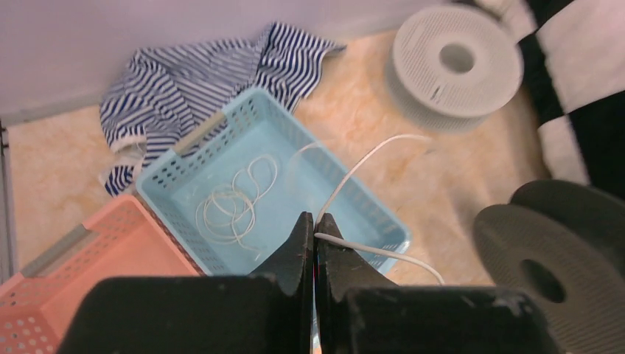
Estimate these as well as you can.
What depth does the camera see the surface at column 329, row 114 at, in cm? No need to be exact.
52 centimetres.

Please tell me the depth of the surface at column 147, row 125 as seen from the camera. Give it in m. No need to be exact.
0.46 metres.

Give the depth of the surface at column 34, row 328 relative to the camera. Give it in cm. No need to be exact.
40 centimetres.

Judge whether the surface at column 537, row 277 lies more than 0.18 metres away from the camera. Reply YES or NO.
YES.

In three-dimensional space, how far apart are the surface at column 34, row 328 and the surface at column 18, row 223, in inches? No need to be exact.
6 inches.

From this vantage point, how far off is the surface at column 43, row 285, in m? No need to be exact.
0.39 metres.

